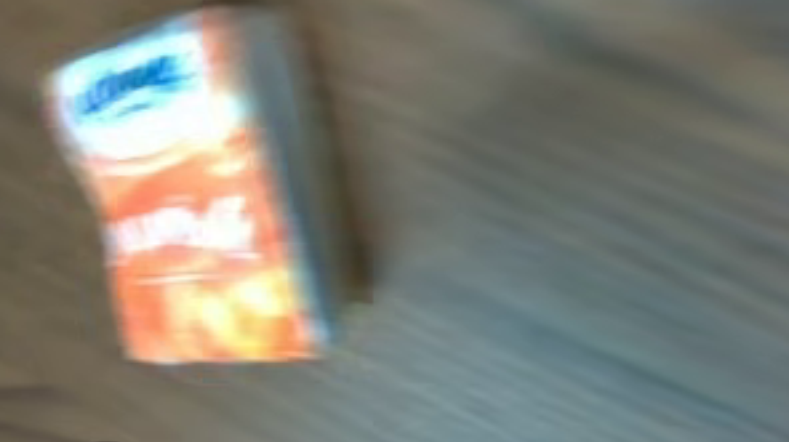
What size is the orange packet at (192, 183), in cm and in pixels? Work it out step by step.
True span ≈ 7.3 cm
Edges: (151, 30), (241, 361)
Span in pixels = √((241 - 151)² + (361 - 30)²) = 343 px
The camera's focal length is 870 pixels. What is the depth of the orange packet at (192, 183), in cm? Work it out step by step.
Depth = focal length × true span / span in pixels = 870 × 7.3 / 343 = 18.5 cm
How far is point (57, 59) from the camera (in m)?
0.220
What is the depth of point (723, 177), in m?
0.162
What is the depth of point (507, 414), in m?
0.196
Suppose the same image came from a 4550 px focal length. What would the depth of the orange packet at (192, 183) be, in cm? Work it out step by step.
Depth = focal length × true span / span in pixels = 4550 × 7.3 / 343 = 96.8 cm
